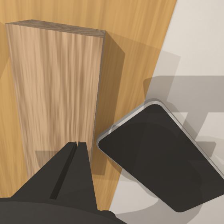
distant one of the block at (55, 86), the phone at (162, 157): The phone
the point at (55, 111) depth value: 11.7 cm
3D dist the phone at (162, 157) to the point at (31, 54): 14.1 cm
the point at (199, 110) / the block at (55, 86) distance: 12.2 cm
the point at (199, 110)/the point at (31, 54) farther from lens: The point at (199, 110)
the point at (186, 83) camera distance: 14.5 cm
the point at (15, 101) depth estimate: 15.4 cm
